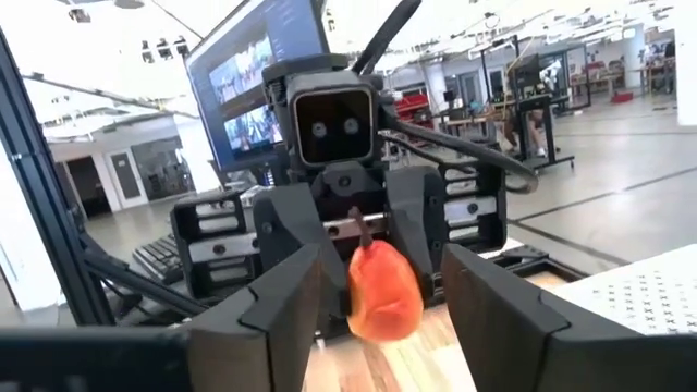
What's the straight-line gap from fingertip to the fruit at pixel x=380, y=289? Estimated at 10 mm.
